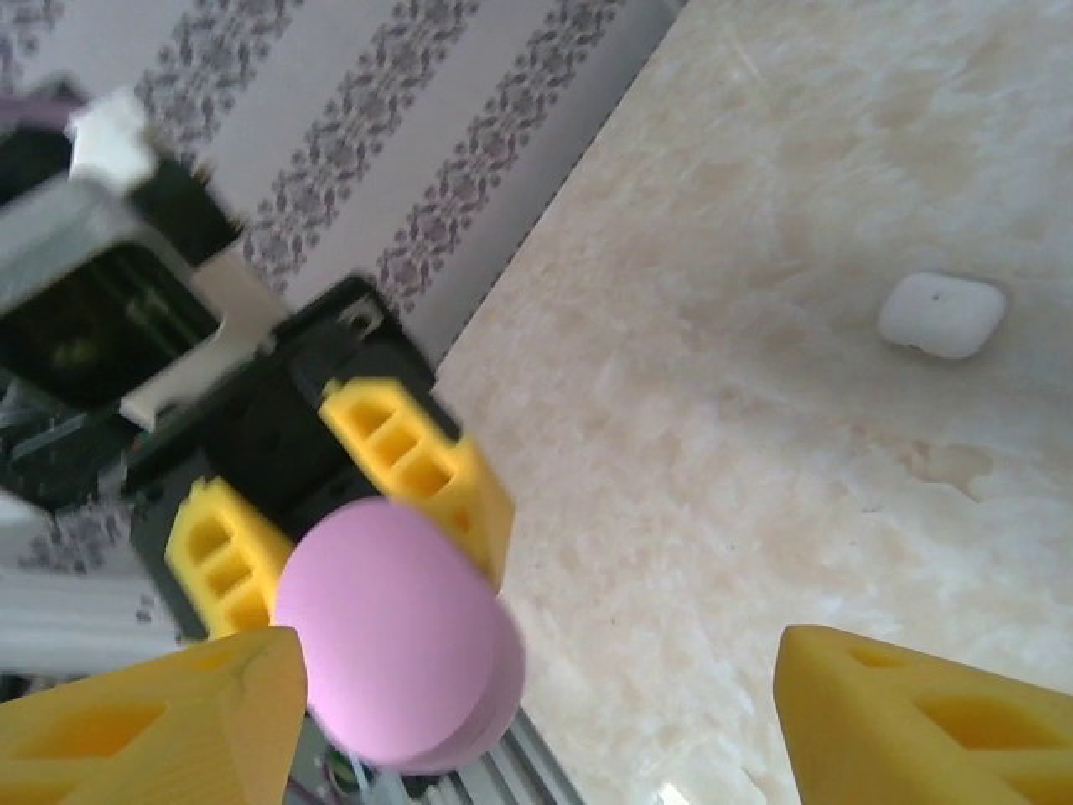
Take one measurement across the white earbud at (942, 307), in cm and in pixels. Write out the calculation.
True span: about 4.6 cm
Edge pixels: (930, 353), (952, 275)
Apparent span = sqrt((952 - 930)^2 + (353 - 275)^2) = 81 px
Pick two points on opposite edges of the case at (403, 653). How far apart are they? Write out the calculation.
True span: about 5.9 cm
Edge pixels: (317, 527), (475, 758)
Apparent span = sqrt((475 - 317)^2 + (758 - 527)^2) = 280 px
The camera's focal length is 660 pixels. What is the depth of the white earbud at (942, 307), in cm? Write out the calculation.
Distance from the camera = focal length * true span / apparent span = 660 * 4.6 / 81 = 37.5 cm
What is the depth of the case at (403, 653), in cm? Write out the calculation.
Distance from the camera = focal length * true span / apparent span = 660 * 5.9 / 280 = 13.9 cm
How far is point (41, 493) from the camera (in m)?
0.262
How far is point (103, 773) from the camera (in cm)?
5.7
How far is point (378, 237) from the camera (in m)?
0.736
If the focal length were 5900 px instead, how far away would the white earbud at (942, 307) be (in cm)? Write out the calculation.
Distance from the camera = focal length * true span / apparent span = 5900 * 4.6 / 81 = 335.1 cm
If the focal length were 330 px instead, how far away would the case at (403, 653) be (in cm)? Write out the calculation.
Distance from the camera = focal length * true span / apparent span = 330 * 5.9 / 280 = 7.0 cm
